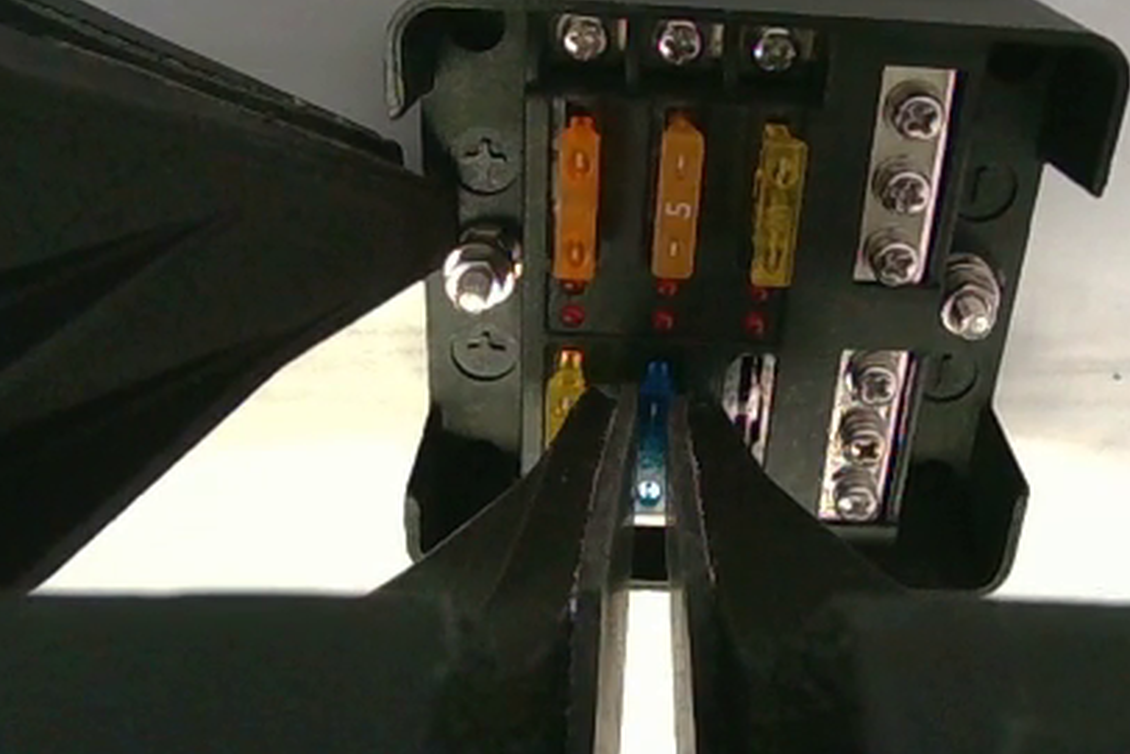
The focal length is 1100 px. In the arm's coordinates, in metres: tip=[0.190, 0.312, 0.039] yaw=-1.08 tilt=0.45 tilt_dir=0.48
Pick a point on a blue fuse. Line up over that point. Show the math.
Blue fuse: at (658, 385)
Where the gripper would land: (630, 381)
Error right in the picture ≈ 0.004 m
Error up in the picture ≈ -0.001 m
Picture right, in the arm's axes = (cos(yaw), sin(yaw)) = (cos(-1.08), sin(-1.08)) = (0.471, -0.882)
Picture up, in the arm's axes = (-sin(yaw), cos(yaw)) = (0.882, 0.471)
Move = error right × picture right + error up × picture up = 0.004 × (0.471, -0.882) + (-0.001) × (0.882, 0.471) = (0.001, -0.004) m
Goal = tip + move = (0.190, 0.312) + (0.001, -0.004) = (0.191, 0.308) m
Distance to move = √(0.001² + (-0.004)²) = 0.004 m
Already lined up (within 0.02 m)? 0.004 < 0.02, so yes
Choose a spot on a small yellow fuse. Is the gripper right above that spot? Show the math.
Small yellow fuse: at (783, 154)
Where the gripper would land: (630, 381)
Error right in the picture ≈ 0.021 m
Error up in the picture ≈ 0.034 m
Picture right, in the arm's axes = (cos(yaw), sin(yaw)) = (cos(-1.08), sin(-1.08)) = (0.471, -0.882)
Picture up, in the arm's axes = (-sin(yaw), cos(yaw)) = (0.882, 0.471)
Move = error right × picture right + error up × picture up = 0.021 × (0.471, -0.882) + 0.034 × (0.882, 0.471) = (0.040, -0.003) m
Goal = tip + move = (0.190, 0.312) + (0.040, -0.003) = (0.230, 0.309) m
Distance to move = √(0.040² + (-0.003)²) = 0.040 m
Lined up (within 0.02 m)? 0.040 ≥ 0.02, so no
